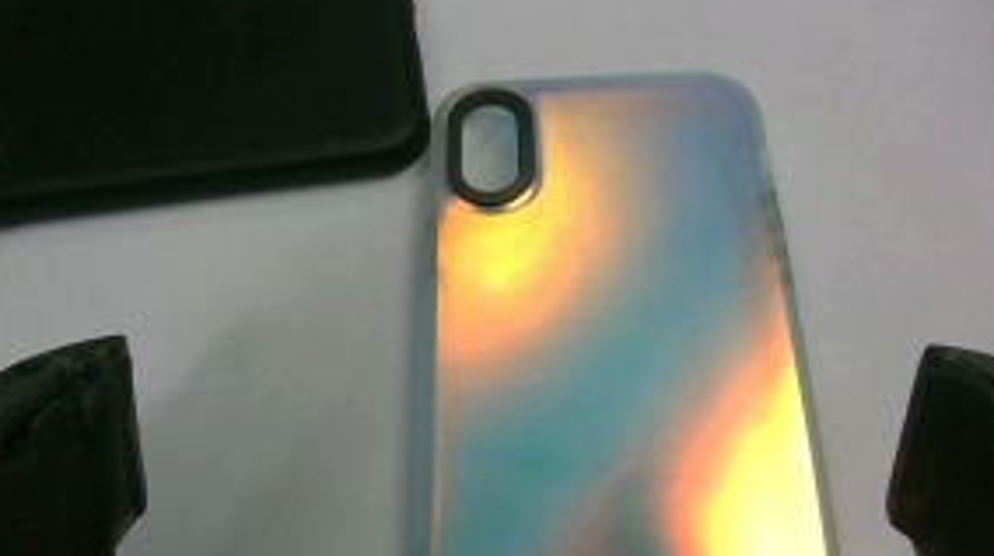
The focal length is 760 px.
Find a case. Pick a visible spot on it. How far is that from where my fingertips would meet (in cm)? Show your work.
Where the fingertips would meet: at (508, 391), depth ≈ 11.4 cm
Case: at (631, 445), depth ≈ 14.7 cm
Forward = object depth − fingertip depth = 14.7 − 11.4 = 3.3 cm
Right of the fingertips ≈ 2.7 cm
Down from the fingertips ≈ 1.3 cm
Distance = √(forward² + right² + down²) = √(3.3² + 2.7² + 1.3²) = 4.5 cm
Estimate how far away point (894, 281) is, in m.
0.16
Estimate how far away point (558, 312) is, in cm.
15.6
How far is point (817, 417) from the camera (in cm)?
15.3
